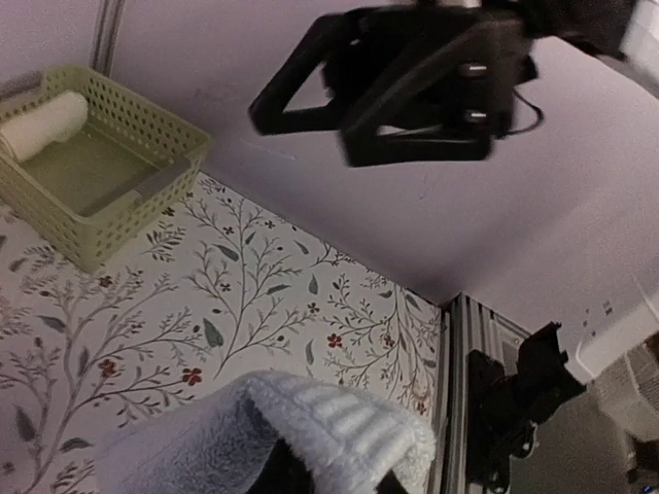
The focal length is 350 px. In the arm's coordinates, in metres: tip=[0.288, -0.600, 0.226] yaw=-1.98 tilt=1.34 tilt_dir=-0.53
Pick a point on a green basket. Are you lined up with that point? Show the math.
Green basket: pixel (93, 189)
Spot straight below the gripper: (211, 493)
Gap right in the picture ≈ -0.218 m
Gap up in the picture ≈ 0.274 m
Picture right, in the arm's axes = (cos(yaw), sin(yaw)) = (cos(-1.98), sin(-1.98)) = (-0.398, -0.917)
Picture up, in the arm's axes = (-sin(yaw), cos(yaw)) = (0.917, -0.398)
Move = gap right × picture right + gap up × picture up = -0.218 × (-0.398, -0.917) + 0.274 × (0.917, -0.398) = (0.338, 0.091) m
New position = tip + move = (0.288, -0.600) + (0.338, 0.091) = (0.626, -0.509) m
Distance to move = √(0.338² + 0.091²) = 0.350 m
Lined up (within 0.02 m)? 0.350 ≥ 0.02, so no
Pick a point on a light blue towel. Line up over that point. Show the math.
Light blue towel: pixel (211, 445)
Spot straight below the gripper: (211, 493)
Gap right in the picture ≈ -0.025 m
Gap up in the picture ≈ 0.001 m
Picture right, in the arm's axes = (cos(yaw), sin(yaw)) = (cos(-1.98), sin(-1.98)) = (-0.398, -0.917)
Picture up, in the arm's axes = (-sin(yaw), cos(yaw)) = (0.917, -0.398)
Move = gap right × picture right + gap up × picture up = -0.025 × (-0.398, -0.917) + 0.001 × (0.917, -0.398) = (0.011, 0.023) m
New position = tip + move = (0.288, -0.600) + (0.011, 0.023) = (0.299, -0.577) m
Distance to move = √(0.011² + 0.023²) = 0.025 m
Lined up before moving (within 0.02 m)? 0.025 ≥ 0.02, so no
